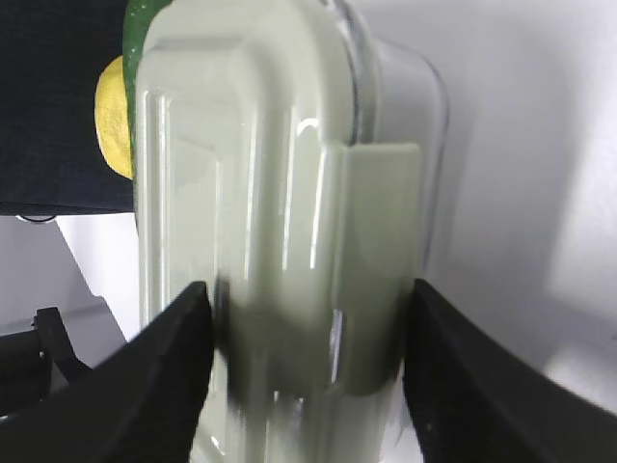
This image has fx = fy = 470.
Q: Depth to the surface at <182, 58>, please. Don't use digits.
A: one hundred twenty millimetres
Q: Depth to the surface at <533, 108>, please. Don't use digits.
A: one hundred eighteen millimetres
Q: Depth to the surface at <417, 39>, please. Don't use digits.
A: one hundred forty-four millimetres
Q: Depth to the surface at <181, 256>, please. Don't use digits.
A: one hundred thirty-four millimetres
